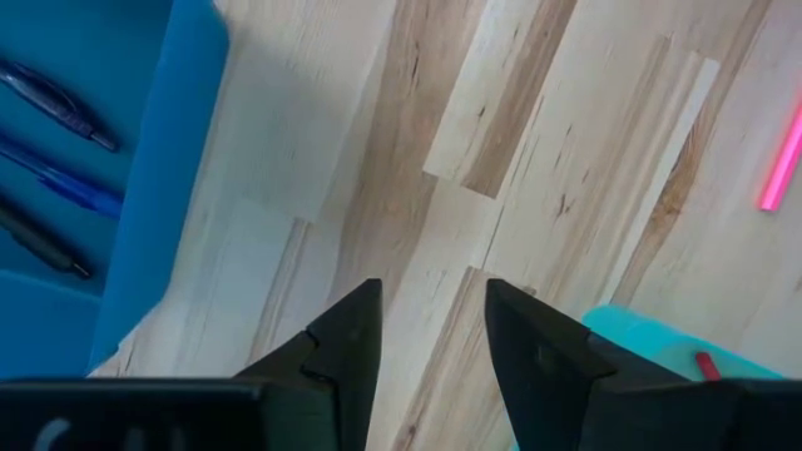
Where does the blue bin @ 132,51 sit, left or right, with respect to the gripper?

Left

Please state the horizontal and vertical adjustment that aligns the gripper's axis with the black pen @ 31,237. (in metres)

0.205 m to the left and 0.020 m down

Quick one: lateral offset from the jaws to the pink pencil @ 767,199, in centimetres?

20.1 cm to the right

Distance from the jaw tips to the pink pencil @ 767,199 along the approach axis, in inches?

5.1 in

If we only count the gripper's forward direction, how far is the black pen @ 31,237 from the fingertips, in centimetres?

9.9 cm

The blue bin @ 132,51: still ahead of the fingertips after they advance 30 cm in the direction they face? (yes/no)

No

